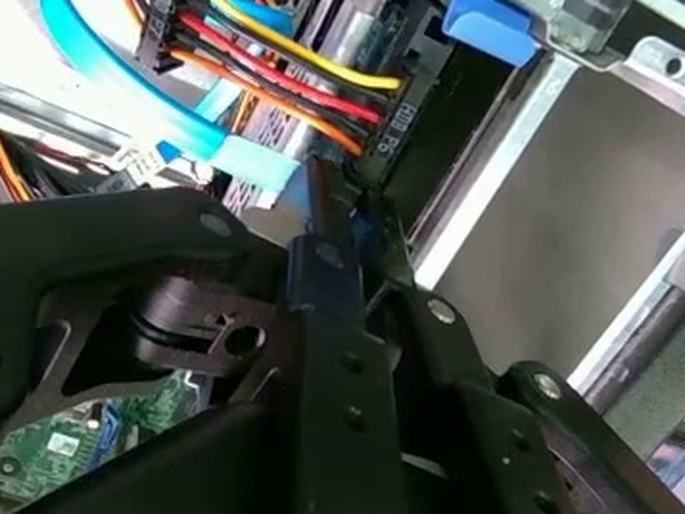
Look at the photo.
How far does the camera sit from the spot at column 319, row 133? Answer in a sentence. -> I'd say 0.158 m.
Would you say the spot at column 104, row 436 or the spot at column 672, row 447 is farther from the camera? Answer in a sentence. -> That would be the spot at column 672, row 447.
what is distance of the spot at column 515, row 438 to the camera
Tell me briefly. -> 0.096 m, roughly.
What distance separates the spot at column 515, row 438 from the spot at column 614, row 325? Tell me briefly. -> Looks like 0.082 m.
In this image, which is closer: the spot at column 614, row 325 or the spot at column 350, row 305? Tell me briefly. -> The spot at column 350, row 305, it seems.
